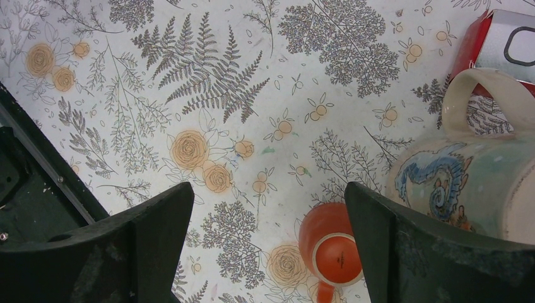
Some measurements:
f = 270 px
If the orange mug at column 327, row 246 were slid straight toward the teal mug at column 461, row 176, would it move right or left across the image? right
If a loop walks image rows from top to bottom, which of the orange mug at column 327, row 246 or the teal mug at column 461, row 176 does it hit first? the teal mug
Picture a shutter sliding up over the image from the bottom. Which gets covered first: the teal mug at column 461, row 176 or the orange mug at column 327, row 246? the orange mug
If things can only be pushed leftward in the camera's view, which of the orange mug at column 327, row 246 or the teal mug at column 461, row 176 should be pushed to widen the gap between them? the orange mug
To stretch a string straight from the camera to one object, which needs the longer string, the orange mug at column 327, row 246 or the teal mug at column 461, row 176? the orange mug
